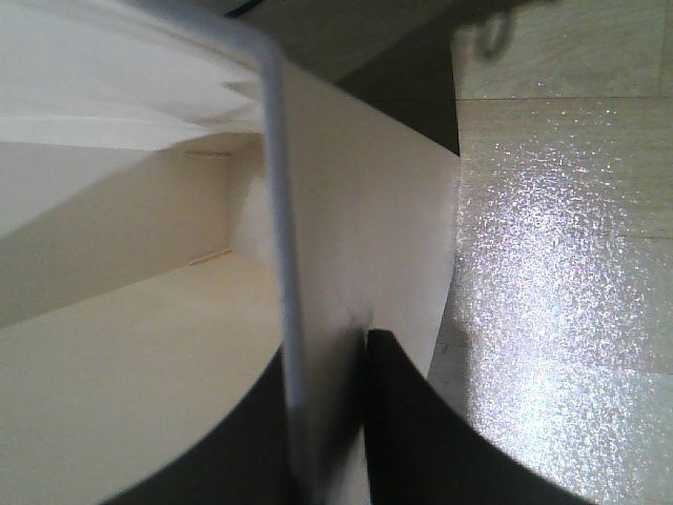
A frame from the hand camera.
### How far back from the lens is the bin located at (358, 210) (millimeters)? Digits only.
115

### Which one is farther, camera-wise: pixel (104, 158) or pixel (117, 391)?
pixel (104, 158)

### How far apart are the bin located at (358, 210) and pixel (588, 445) in real space, point to point (millimeters)? Digits only.
544

### Find the depth of pixel (38, 67). I need it in millimeters. Digits only.
139

